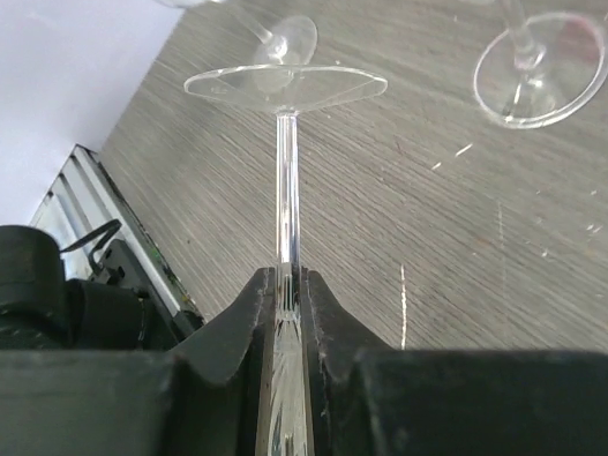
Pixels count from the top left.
Can you measure the surface at (312, 121) to the surface at (74, 55)? Round it. Reply in plain English.
About 36 centimetres.
Can you measure the surface at (429, 104) to the surface at (373, 103)? Round it. Reply in plain English.
About 4 centimetres.
Can you measure the surface at (260, 59) to the surface at (62, 5)? Round it. Reply in plain English.
About 27 centimetres.
Which has the larger depth value, the surface at (62, 5) or the surface at (429, 104)? Reply in plain English.
The surface at (62, 5) is the farther one.
the depth at the surface at (205, 189)? Round it. Reply in plain English.
Around 39 centimetres.
please estimate depth for the surface at (373, 103)
Round it. Reply in plain English.
Close to 31 centimetres.
please estimate depth for the surface at (260, 59)
Round it. Reply in plain English.
It's about 40 centimetres away.
What is the depth value of the surface at (74, 55)? Round it. Reply in plain English.
Around 53 centimetres.
